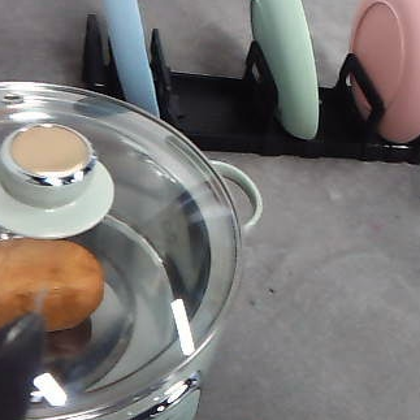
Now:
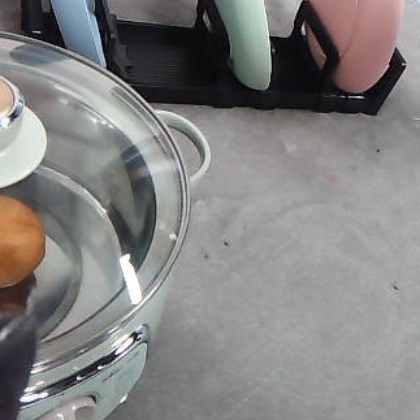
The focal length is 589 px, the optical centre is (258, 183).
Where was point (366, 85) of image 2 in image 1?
[410, 135]
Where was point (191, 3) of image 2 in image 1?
[240, 55]
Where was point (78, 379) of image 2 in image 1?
out of view
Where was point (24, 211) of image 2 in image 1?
[86, 256]
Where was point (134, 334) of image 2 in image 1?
[188, 381]
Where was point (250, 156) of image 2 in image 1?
[295, 204]
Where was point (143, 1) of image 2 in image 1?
[195, 54]
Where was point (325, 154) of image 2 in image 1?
[369, 202]
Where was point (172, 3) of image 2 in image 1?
[222, 55]
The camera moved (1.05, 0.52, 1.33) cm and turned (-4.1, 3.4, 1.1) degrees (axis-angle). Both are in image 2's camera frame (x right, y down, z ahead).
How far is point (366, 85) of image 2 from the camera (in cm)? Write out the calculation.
Match in image 1: (410, 135)
Lens distortion: small
Without the rotation = (410, 135) rotated by (4.1, -3.4, -1.1) degrees = (373, 91)
Shift in x = 373 - 366 = 7 px, too small to triangulate
Depth by eye: about 66.3 cm
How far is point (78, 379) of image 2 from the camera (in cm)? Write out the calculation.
Match in image 1: out of view, so can't triangulate
Depth by eye: about 28.4 cm
